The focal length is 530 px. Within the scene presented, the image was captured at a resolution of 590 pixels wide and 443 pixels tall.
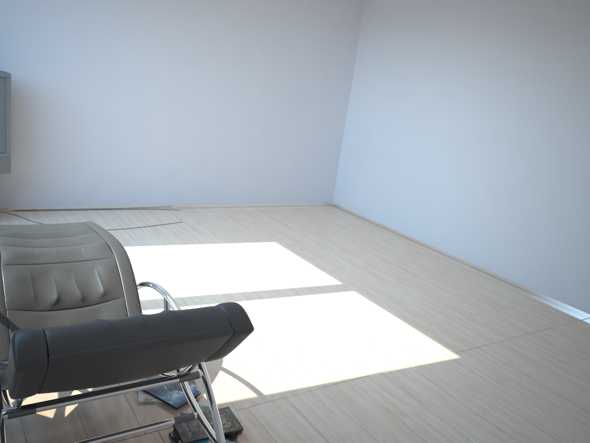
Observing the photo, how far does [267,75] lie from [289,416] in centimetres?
494

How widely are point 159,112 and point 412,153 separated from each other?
3.14 meters

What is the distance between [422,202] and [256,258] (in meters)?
2.44

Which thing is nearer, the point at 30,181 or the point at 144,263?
the point at 144,263

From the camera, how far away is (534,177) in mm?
5321

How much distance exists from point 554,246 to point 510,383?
2140mm

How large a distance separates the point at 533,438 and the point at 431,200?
379 centimetres

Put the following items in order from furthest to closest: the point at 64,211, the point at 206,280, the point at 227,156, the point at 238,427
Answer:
the point at 227,156 > the point at 64,211 > the point at 206,280 > the point at 238,427

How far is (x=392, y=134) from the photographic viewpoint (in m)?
6.95

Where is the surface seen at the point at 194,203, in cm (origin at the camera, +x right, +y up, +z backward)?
(-129, 23, -678)

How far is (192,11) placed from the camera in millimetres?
6052

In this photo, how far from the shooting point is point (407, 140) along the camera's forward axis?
22.1 feet

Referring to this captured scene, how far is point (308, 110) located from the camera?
24.0 feet

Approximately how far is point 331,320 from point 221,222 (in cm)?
262

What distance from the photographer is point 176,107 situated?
247 inches

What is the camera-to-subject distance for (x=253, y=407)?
290 centimetres

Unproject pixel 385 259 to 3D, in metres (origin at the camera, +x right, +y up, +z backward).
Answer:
(1.00, -0.42, -5.81)

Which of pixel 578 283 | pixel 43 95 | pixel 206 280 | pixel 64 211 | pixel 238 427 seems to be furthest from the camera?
pixel 64 211

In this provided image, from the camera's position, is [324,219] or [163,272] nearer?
[163,272]

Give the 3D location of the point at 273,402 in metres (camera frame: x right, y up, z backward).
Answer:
(-0.12, -1.02, -2.96)

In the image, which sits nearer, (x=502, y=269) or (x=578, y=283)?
(x=578, y=283)

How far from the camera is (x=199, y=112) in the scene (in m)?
6.45

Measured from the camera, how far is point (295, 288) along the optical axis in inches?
182
